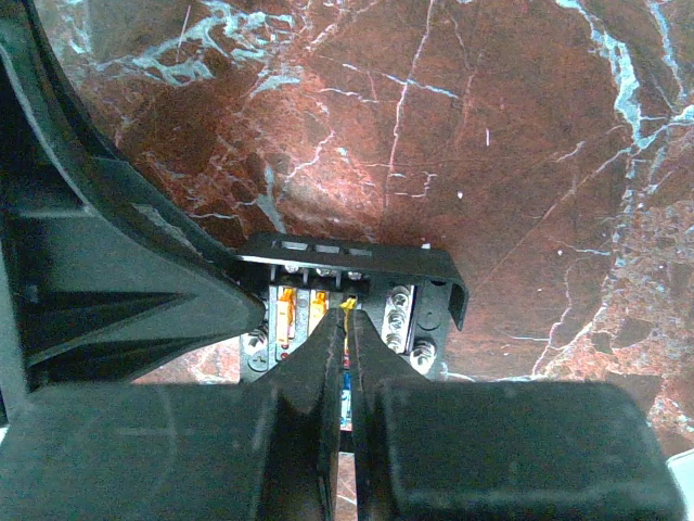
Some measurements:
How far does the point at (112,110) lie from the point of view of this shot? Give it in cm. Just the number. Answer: 16.5
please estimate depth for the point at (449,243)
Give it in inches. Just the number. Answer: 6.9
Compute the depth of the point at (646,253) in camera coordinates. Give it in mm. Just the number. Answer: 171
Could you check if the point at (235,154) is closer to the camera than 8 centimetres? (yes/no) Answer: no
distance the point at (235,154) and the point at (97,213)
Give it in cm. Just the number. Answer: 8.1
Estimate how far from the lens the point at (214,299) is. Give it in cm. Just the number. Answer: 13.9
